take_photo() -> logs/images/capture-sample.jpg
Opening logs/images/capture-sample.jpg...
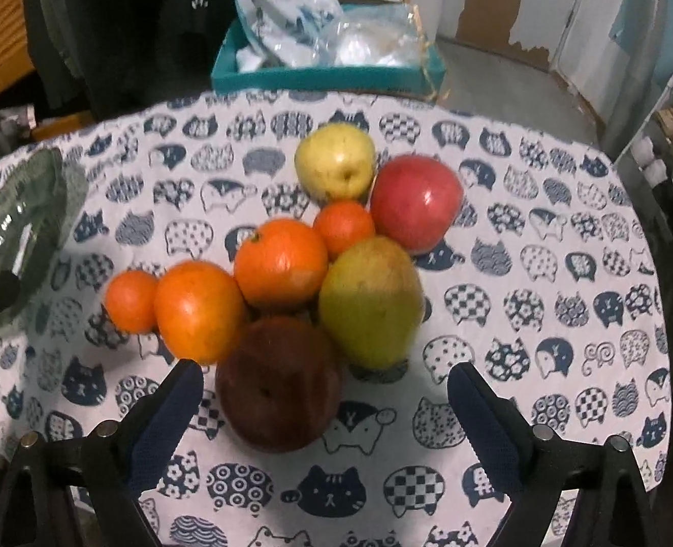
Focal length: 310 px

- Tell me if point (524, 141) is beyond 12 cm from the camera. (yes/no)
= yes
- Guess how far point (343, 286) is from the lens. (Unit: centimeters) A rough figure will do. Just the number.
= 17
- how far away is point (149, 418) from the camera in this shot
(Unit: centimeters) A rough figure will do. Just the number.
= 7
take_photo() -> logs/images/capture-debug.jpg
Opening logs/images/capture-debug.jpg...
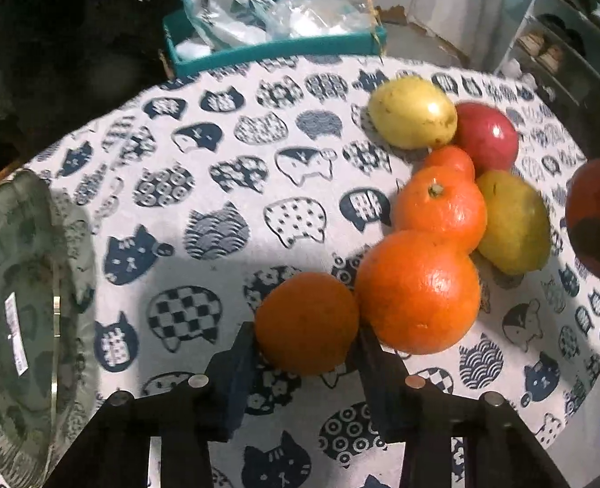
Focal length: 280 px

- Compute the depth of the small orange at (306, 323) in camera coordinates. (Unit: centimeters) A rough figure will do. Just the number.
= 10
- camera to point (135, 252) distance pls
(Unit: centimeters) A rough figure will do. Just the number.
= 14
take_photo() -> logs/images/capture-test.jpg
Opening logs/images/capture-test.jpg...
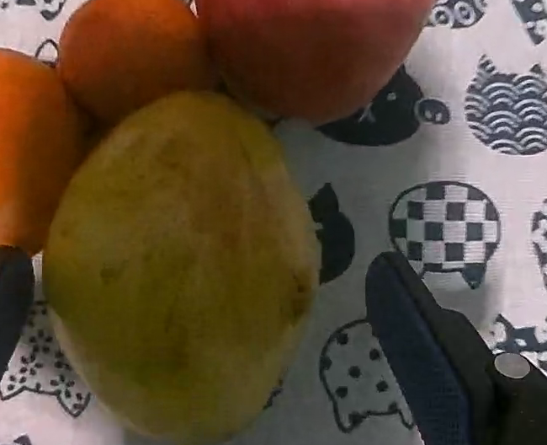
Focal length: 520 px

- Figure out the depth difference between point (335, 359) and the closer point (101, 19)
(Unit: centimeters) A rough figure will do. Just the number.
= 3
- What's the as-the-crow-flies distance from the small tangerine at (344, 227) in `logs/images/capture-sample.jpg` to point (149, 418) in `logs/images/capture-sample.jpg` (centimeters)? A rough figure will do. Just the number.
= 17
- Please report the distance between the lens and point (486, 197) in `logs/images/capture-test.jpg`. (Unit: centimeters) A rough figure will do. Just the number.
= 16
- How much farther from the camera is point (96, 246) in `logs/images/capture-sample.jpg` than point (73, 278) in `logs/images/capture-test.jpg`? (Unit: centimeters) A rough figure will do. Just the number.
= 12
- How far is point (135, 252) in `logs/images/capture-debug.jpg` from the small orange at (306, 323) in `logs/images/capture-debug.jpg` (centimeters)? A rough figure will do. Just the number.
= 11
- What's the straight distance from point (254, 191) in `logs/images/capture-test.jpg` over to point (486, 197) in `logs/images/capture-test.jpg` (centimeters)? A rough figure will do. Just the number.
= 10
